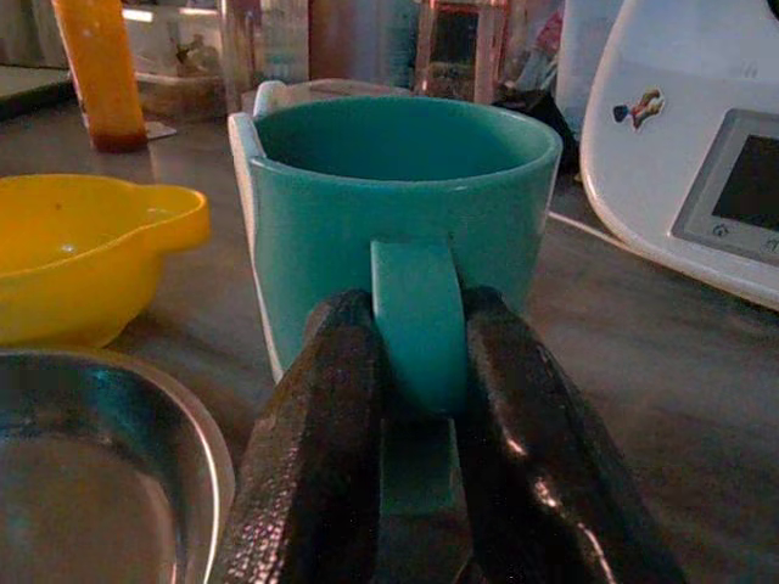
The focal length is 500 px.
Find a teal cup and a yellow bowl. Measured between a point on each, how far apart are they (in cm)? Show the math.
Teal cup: pixel (407, 200), depth ≈ 9.2 cm
Yellow bowl: pixel (85, 240), depth ≈ 23.8 cm
Difference in the image plane ≈ 15.0 cm
Depth difference = 23.8 - 9.2 = 14.6 cm
Straight-line distance = sqrt(difference in the image plane^2 + depth difference^2) = sqrt(15.0^2 + 14.6^2) = 20.9 cm
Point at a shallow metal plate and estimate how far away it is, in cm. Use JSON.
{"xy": [117, 486], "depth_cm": 14.8}
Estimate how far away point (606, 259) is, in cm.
28.6
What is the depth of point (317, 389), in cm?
6.5
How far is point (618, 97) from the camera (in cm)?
29.2
